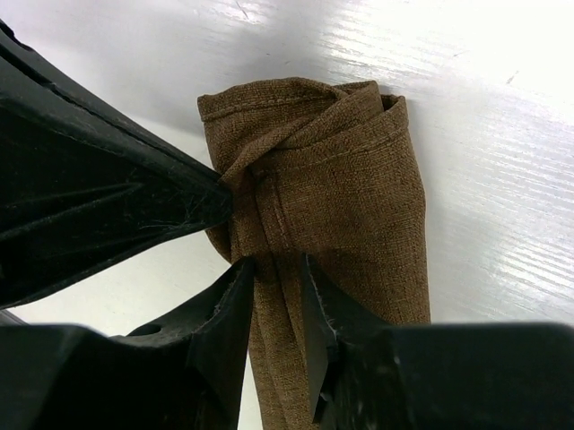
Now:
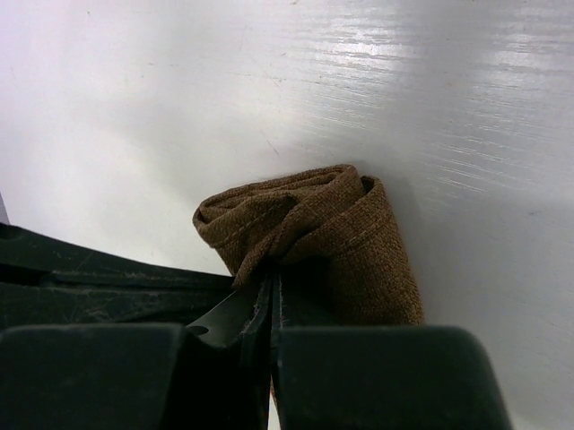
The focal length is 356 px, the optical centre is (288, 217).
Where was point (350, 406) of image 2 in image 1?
on the gripper
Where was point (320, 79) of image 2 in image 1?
out of view
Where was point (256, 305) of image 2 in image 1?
on the gripper
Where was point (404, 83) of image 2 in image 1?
out of view
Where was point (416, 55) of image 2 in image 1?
out of view
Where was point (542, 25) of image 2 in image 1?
out of view
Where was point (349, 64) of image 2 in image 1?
out of view
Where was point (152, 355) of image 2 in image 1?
on the gripper
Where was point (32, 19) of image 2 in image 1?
out of view
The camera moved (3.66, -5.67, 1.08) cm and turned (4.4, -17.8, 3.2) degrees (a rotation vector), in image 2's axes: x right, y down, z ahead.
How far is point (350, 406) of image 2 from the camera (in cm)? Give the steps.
Match in image 1: it moves with the camera, so can't triangulate
Estimated depth ≈ 3.0 cm
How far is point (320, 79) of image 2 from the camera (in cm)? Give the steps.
Match in image 1: out of view, so can't triangulate
Estimated depth ≈ 11.9 cm
